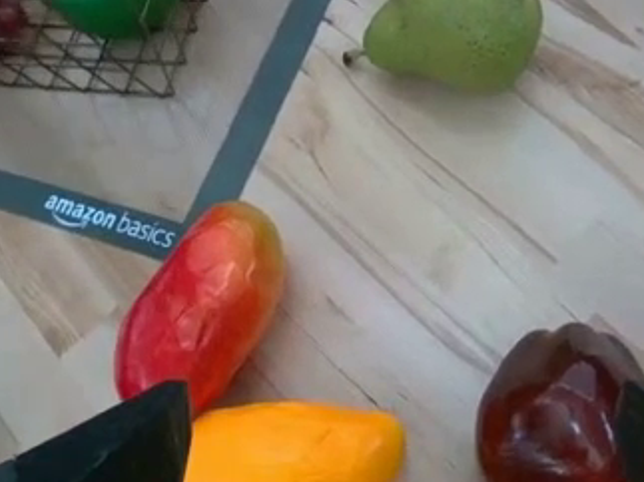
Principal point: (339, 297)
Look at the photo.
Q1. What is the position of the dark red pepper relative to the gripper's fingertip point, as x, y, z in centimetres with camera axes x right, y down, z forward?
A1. [6.8, 3.1, 12.9]

